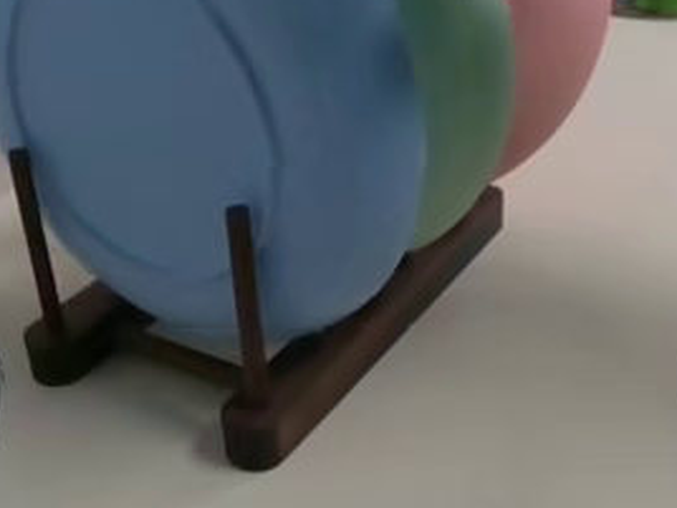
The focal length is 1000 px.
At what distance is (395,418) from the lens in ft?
1.214

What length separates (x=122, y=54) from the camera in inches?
12.33

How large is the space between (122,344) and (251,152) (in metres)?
0.146

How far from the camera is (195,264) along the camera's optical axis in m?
0.339

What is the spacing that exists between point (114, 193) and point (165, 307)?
46mm

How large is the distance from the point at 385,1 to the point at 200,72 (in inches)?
2.27

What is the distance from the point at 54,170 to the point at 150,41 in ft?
0.263

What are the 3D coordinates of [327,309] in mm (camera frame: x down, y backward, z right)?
(19, -334, -4)

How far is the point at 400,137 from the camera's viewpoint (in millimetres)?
302

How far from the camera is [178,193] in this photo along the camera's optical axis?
32.8 centimetres

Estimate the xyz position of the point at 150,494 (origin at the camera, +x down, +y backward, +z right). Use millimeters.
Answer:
(83, -339, -65)

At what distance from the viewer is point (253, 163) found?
0.305m

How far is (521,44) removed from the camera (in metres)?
0.416

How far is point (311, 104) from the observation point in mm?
289

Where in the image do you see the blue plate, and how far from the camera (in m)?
[190, 89], 0.304 m

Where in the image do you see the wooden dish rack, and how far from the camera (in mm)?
(304, 350), 376 mm
